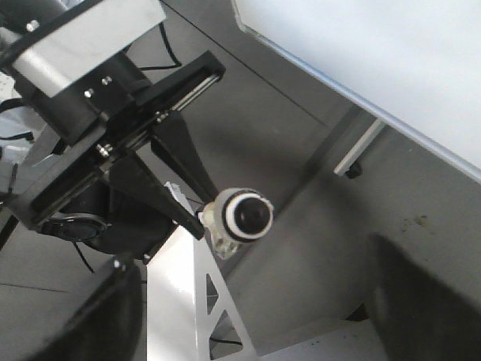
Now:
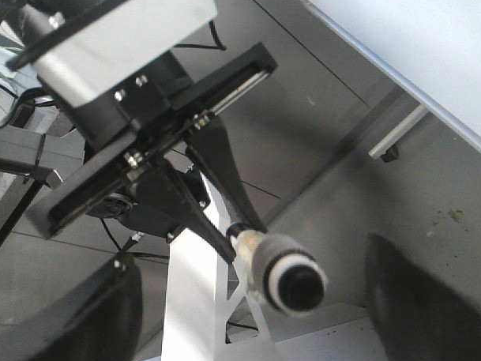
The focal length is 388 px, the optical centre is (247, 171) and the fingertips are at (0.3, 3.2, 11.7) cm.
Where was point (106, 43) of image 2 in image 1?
[76, 40]
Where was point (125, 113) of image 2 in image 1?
[94, 107]
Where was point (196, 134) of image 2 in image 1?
[159, 125]
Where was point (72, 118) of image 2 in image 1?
[46, 118]
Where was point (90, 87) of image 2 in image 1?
[64, 76]
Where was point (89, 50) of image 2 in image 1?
[62, 45]
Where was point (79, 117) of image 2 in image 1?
[53, 115]
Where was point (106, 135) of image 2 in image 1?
[79, 129]
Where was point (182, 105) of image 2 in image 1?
[144, 102]
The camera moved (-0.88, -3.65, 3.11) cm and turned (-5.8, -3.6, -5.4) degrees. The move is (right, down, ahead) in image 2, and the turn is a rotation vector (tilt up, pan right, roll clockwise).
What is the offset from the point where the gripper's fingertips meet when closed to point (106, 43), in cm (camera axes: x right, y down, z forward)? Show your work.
Match in image 1: (76, 40)
Lens distortion: small
With the camera's turn undone = (76, 40) rotated by (5.8, 3.6, 5.4) degrees = (113, -16)
Parallax in y = -16 - 43 = -59 px
Pixels from centre = -16 - 171 = -187 px
Depth = (focal length · move down - pixels from centre · move ahead) / parallax = (388 · (-3.65) - (-187) · 3.11) / (-59) = (-1416.2 - (-581.57)) / (-59) = -834.63 / (-59) = 14.1 cm
Right of the camera = (x - centre x) · depth / focal length = (106 - 247) · 14.1 / 388 = -5.1 cm
Down from the camera = (y - centre y) · depth / focal length = (43 - 171) · 14.1 / 388 = -4.7 cm
From the fingertips = (right, down, depth) - fingertips = (-5.1, -4.7, 14.1) - (0.3, 3.2, 11.7) = (-5.4, -7.9, 2.4) cm
Between the fingers? no
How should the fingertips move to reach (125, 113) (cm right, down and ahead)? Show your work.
Match in image 1: (94, 107)
Lens distortion: small
With the camera's turn undone = (94, 107) rotated by (5.8, 3.6, 5.4) degrees = (127, 55)
Parallax in y = 55 - 113 = -58 px
Pixels from centre = 55 - 171 = -116 px
Depth = (focal length · move down - pixels from centre · move ahead) / parallax = (388 · (-3.65) - (-116) · 3.11) / (-58) = (-1416.2 - (-360.76)) / (-58) = -1055.44 / (-58) = 18.2 cm
Right of the camera = (x - centre x) · depth / focal length = (125 - 247) · 18.2 / 388 = -5.7 cm
Down from the camera = (y - centre y) · depth / focal length = (113 - 171) · 18.2 / 388 = -2.7 cm
From the fingertips = (right, down, depth) - fingertips = (-5.7, -2.7, 18.2) - (0.3, 3.2, 11.7) = (-6.0, -5.9, 6.5) cm
Between the fingers? no
